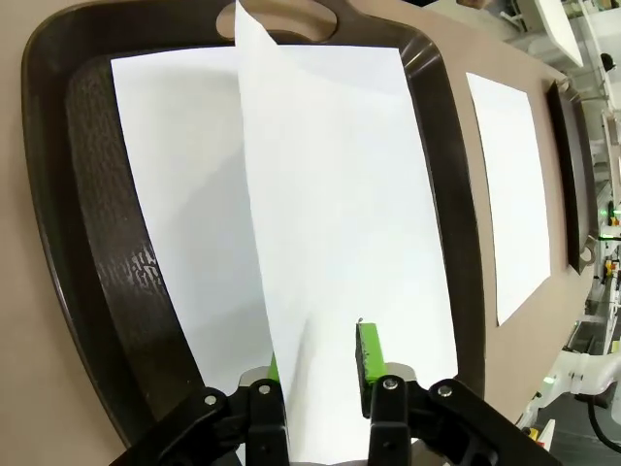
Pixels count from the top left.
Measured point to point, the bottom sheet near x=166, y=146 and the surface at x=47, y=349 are 114 mm apart.
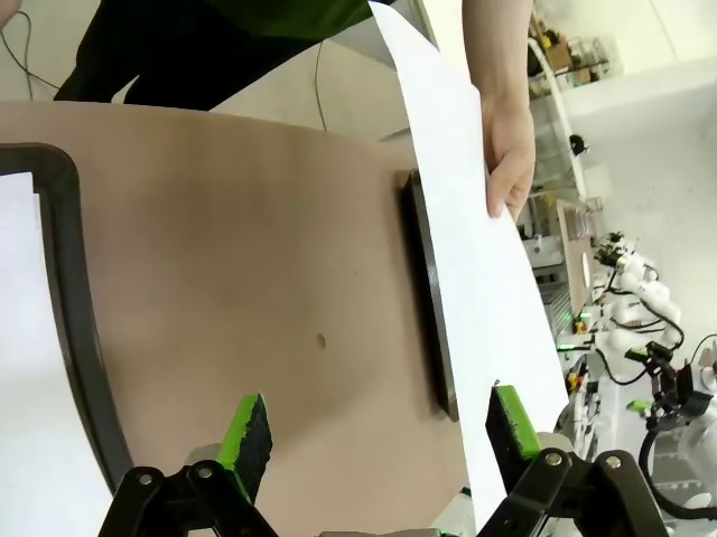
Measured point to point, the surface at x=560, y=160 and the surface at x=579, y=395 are 2360 mm apart.
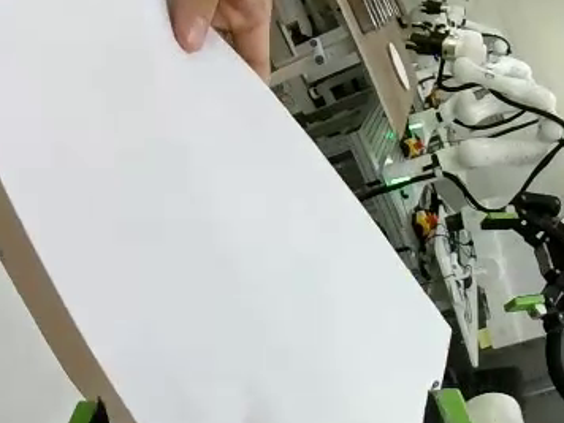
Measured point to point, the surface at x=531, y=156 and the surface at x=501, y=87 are 266 mm apart.
